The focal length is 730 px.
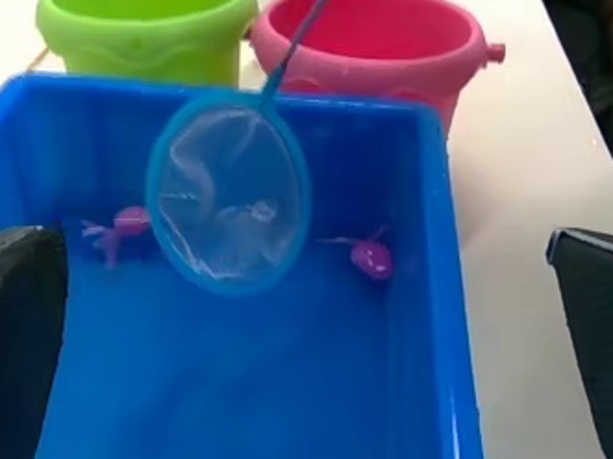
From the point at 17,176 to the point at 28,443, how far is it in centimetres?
25.2

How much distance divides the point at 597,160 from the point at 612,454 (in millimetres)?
386

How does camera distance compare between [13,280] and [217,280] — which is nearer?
[13,280]

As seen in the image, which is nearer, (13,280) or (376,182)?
(13,280)

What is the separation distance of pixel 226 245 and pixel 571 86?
1.121 ft

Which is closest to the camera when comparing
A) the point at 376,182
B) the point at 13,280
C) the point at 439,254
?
the point at 13,280

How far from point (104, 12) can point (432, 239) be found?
26.1cm

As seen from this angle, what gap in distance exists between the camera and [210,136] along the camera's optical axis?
0.266 meters

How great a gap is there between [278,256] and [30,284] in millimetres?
196

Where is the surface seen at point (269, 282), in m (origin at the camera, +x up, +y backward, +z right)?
(-0.021, -0.278, -0.015)

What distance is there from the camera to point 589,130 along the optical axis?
0.468m

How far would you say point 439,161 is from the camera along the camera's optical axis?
27.1 cm

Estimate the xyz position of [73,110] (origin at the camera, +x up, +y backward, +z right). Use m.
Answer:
(0.052, -0.317, -0.103)

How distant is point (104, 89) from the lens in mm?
313

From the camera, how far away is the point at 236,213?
26.8 centimetres

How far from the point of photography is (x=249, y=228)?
10.61 inches

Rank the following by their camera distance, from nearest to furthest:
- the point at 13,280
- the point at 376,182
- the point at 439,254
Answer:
the point at 13,280, the point at 439,254, the point at 376,182

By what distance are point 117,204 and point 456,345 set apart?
19.7 centimetres

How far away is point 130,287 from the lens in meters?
0.308

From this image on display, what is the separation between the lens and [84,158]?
327 mm

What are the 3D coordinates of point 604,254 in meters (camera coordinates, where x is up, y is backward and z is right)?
(-0.003, -0.088, 0.035)

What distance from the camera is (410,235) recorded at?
0.265 meters
